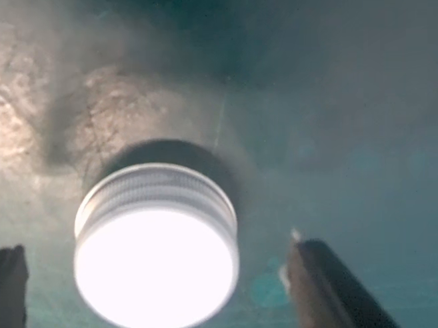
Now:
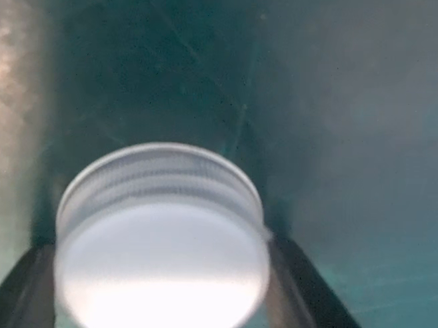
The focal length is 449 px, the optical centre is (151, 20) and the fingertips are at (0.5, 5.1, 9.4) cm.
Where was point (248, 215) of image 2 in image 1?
[226, 224]
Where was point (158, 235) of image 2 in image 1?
[155, 235]
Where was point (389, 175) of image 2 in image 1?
[329, 199]
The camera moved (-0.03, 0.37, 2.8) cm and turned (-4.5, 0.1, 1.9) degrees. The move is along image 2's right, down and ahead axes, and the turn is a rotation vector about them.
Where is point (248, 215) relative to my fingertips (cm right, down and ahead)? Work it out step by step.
Match in image 1: (226, 224)
Lens distortion: small, but non-square pixels can throw off triangulation
Depth ≈ 7.8 cm
Right of the camera ≈ 1.7 cm
Down from the camera ≈ 3.2 cm
From the fingertips = (right, down, depth) − fingertips = (1.7, 3.2, 7.8) − (0.5, 5.1, 9.4) = (1.2, -1.9, -1.6) cm
Between the fingers? no
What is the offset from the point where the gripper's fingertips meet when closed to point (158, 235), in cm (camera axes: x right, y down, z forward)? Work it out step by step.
Match in image 1: (155, 235)
Lens distortion: small, but non-square pixels can throw off triangulation
Depth ≈ 7.5 cm
Right of the camera ≈ 0.1 cm
Down from the camera ≈ 3.4 cm
From the fingertips = (right, down, depth) − fingertips = (0.1, 3.4, 7.5) − (0.5, 5.1, 9.4) = (-0.4, -1.7, -1.9) cm
Between the fingers? no
